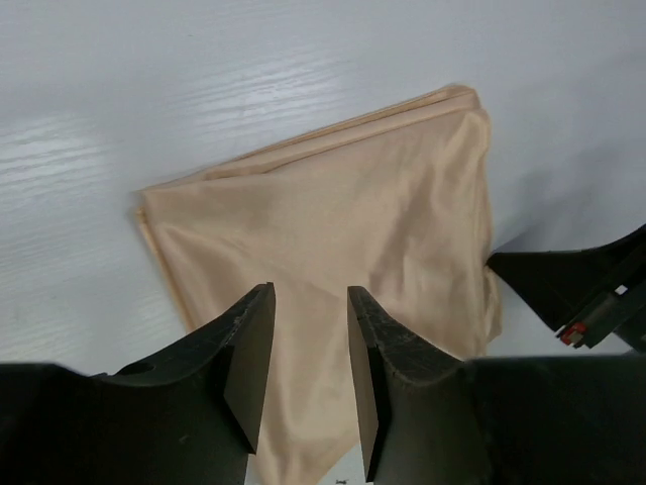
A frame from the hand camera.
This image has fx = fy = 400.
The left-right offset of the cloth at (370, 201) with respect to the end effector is four centimetres to the right.
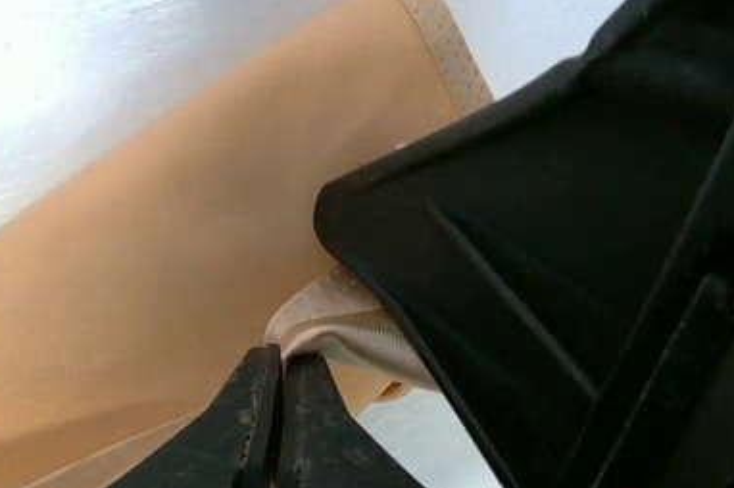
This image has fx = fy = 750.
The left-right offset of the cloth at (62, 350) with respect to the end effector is five centimetres to the left.
